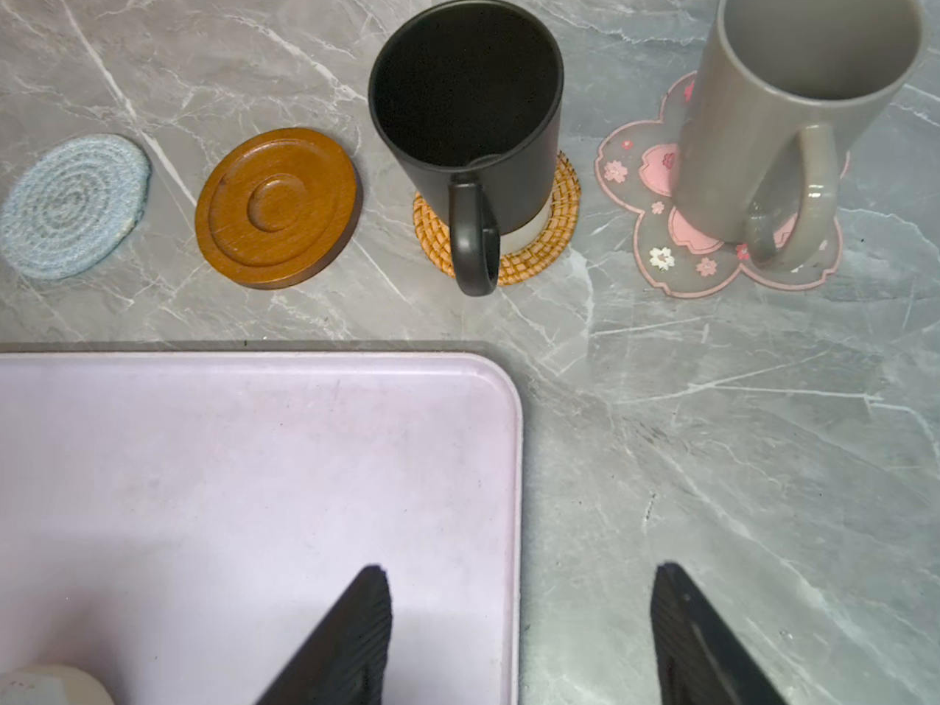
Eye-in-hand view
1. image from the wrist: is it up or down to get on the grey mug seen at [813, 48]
Up
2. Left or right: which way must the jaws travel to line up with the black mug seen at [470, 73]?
Left
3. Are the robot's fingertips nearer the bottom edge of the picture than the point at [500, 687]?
No
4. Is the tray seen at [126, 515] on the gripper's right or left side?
Left
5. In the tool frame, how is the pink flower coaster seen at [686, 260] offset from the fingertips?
10.2 centimetres to the right, 2.3 centimetres down, 21.4 centimetres forward
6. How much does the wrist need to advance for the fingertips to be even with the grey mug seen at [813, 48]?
21.0 centimetres
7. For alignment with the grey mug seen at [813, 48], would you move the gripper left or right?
Right
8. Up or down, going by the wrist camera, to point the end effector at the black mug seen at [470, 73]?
Up
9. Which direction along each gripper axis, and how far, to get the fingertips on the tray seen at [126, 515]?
21.9 centimetres to the left, 13.7 centimetres down, 14.1 centimetres forward
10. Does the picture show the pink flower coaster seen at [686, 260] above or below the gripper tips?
Above
